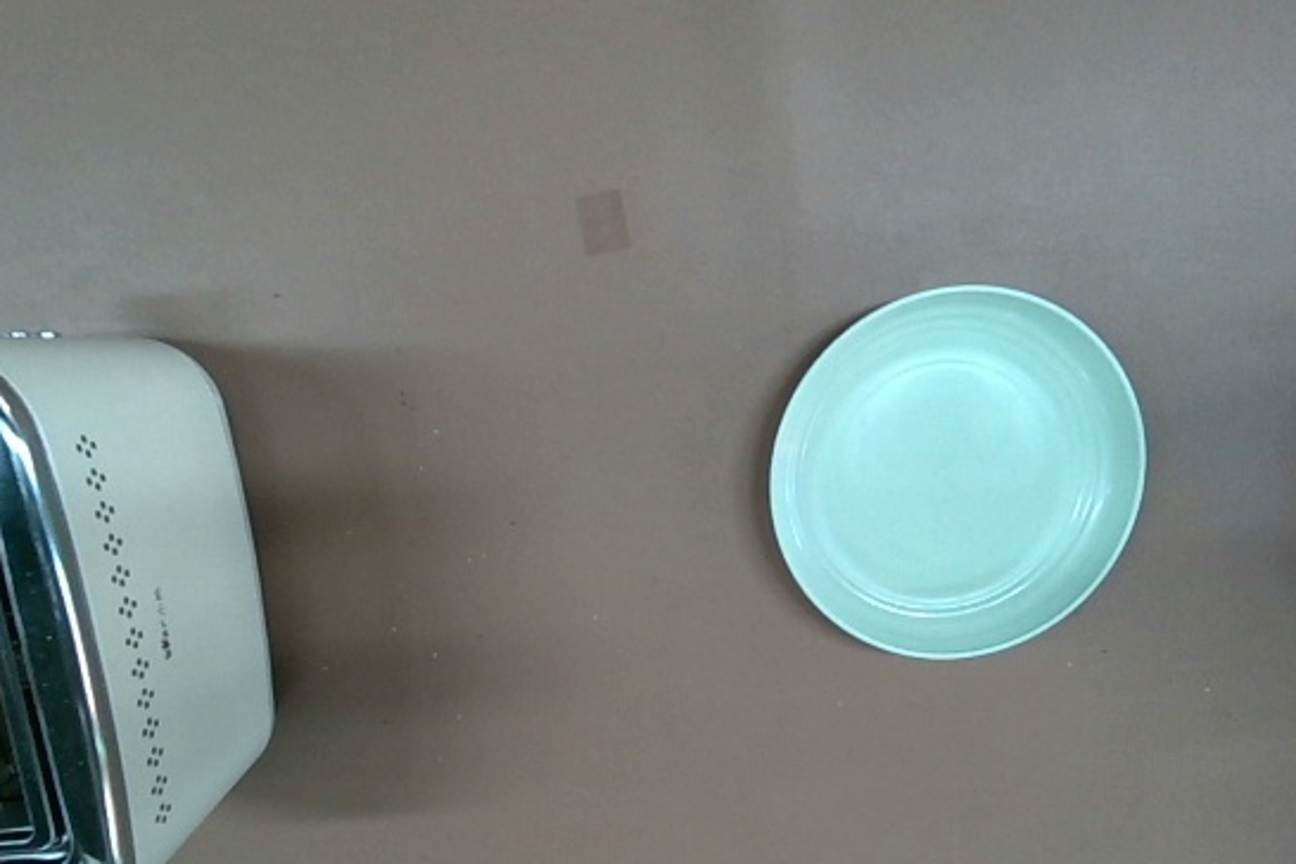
Edge to edge, how wide is the pale green plate at [957, 466] in inches? Round it.
=> 8 inches
Work out how far the pale green plate at [957, 466] is from the camera's viewpoint. I need it in inches. Round it.
=> 20 inches
